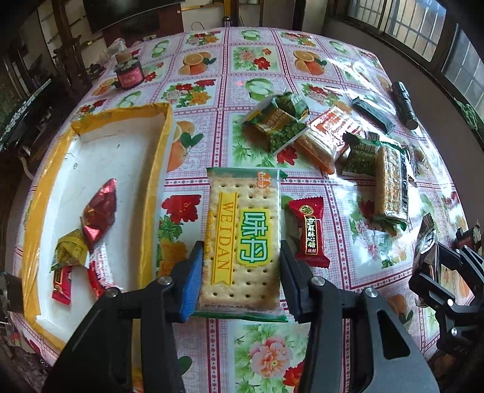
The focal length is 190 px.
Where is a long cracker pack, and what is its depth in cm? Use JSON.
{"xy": [241, 284], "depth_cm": 9.6}
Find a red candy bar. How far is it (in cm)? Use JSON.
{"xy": [308, 209], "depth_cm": 16.5}
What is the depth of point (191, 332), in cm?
12.2
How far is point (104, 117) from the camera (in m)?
0.195
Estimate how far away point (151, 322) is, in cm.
5.0
